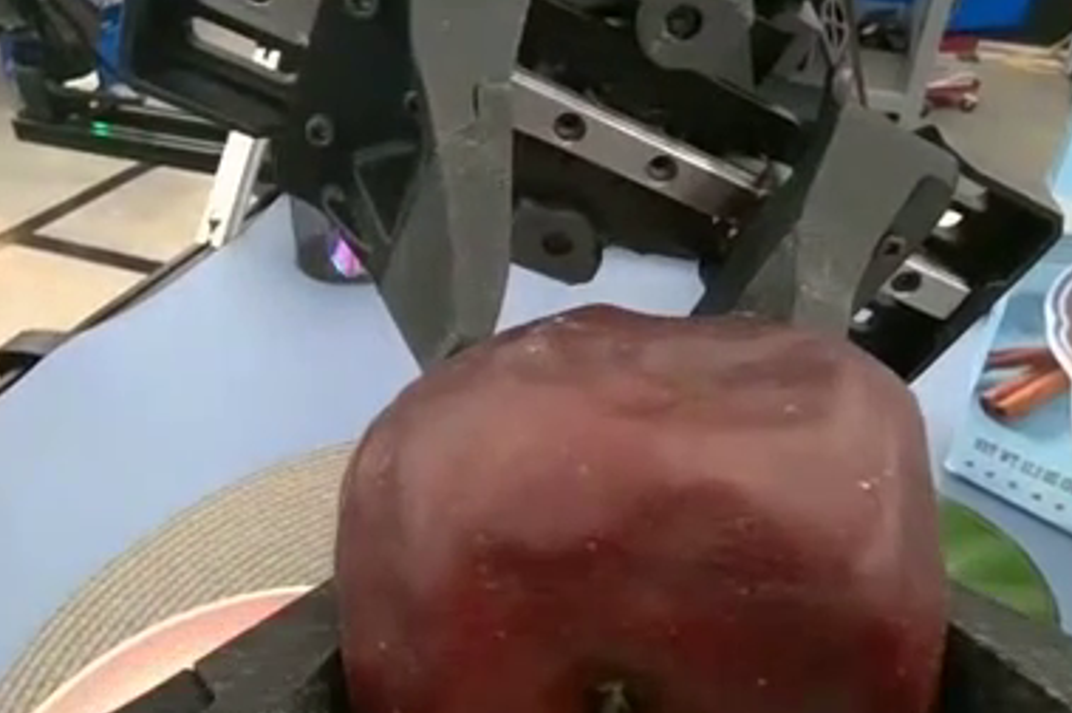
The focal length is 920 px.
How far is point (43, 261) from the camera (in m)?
2.462
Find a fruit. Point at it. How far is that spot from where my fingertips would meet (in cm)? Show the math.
Where the fingertips would meet: pixel (622, 590), depth ~ 10.9 cm
Fruit: pixel (640, 581), depth ~ 6.9 cm
Forward = object depth - fingertip depth = 6.9 - 10.9 = -4.0 cm
Right of the fingertips ~ -0.3 cm
Down from the fingertips ~ -0.7 cm
Straight-line distance = sqrt(forward**2 + right**2 + down**2) = sqrt((-4.0)**2 + (-0.3)**2 + (-0.7)**2) = 4.1 cm
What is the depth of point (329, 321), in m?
0.570
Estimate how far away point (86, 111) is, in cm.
78.8
